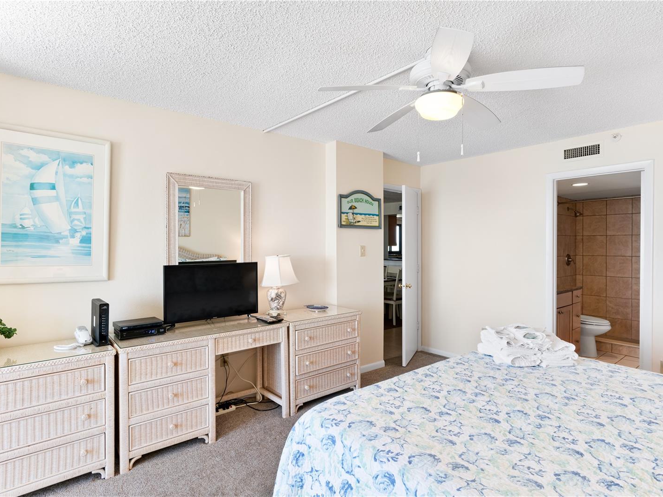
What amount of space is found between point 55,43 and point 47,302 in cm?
157

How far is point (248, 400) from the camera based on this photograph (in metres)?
3.31

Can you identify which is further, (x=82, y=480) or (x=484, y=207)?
(x=484, y=207)

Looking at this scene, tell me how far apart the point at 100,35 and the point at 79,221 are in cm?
123

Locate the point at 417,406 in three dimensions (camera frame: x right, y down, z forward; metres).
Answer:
(0.41, 0.75, 1.74)

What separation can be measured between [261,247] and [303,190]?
0.74 metres

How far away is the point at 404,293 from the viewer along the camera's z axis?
4232 millimetres

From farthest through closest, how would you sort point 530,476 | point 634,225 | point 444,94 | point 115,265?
point 634,225, point 115,265, point 444,94, point 530,476

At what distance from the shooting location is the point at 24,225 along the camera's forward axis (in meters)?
2.39

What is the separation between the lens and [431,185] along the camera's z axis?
4.84 meters

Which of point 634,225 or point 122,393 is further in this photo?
point 634,225

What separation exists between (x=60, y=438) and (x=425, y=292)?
396 cm

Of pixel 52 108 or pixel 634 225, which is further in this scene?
pixel 634 225

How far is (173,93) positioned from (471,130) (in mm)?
2490

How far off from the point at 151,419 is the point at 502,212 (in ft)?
12.5

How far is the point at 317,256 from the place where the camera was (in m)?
3.85

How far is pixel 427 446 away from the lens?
1.40m

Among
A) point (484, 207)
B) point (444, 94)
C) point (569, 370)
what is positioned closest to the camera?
point (444, 94)

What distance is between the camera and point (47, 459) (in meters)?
2.10

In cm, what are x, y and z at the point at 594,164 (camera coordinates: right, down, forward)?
(248, -79, 344)

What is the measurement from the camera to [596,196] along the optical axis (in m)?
5.27

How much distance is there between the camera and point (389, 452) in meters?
1.37

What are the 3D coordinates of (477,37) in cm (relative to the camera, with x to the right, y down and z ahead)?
(73, -105, 184)
